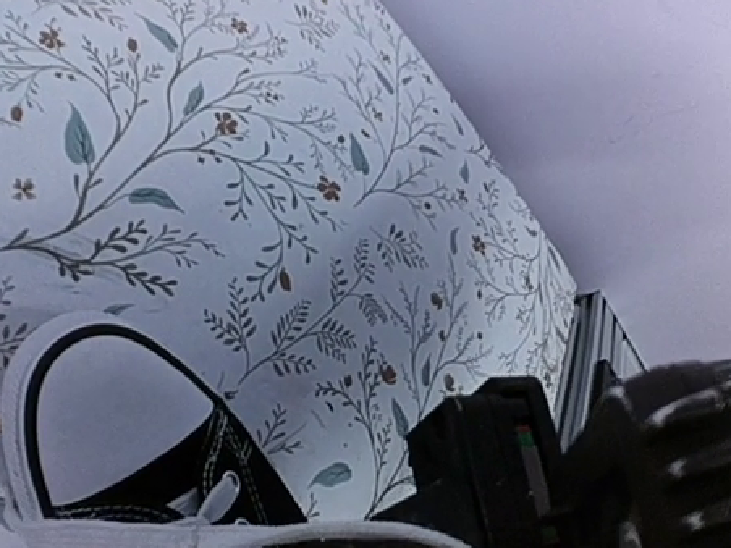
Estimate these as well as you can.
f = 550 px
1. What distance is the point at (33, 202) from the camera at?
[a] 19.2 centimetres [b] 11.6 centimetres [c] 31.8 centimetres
[a] 19.2 centimetres
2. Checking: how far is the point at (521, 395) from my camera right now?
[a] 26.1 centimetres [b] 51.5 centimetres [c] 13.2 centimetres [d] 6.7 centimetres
[c] 13.2 centimetres
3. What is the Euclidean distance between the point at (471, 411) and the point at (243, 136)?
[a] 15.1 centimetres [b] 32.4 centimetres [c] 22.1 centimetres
[c] 22.1 centimetres
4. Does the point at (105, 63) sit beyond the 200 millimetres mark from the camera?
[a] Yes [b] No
[a] Yes
